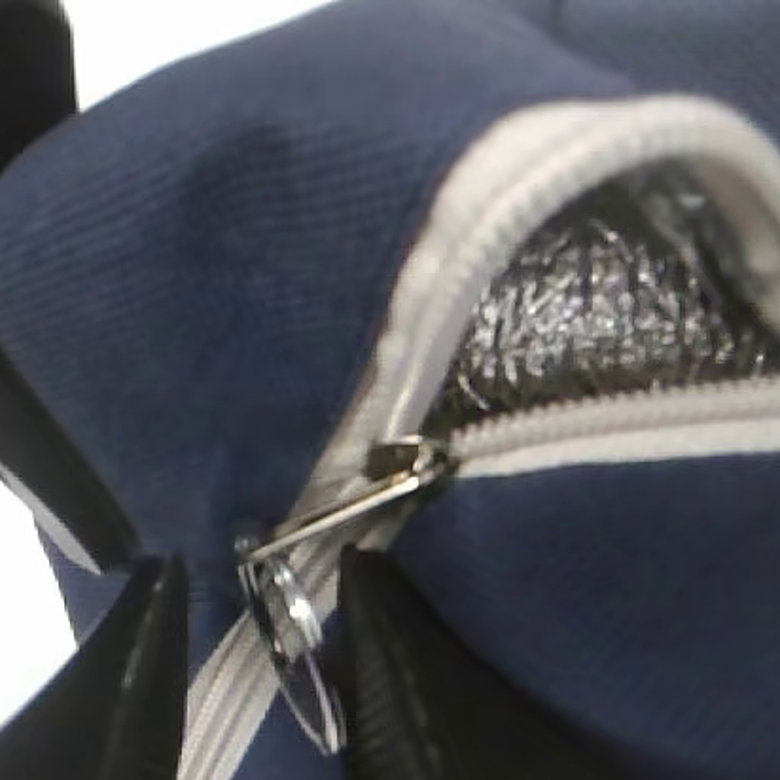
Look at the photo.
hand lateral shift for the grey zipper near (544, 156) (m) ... right by 0.025
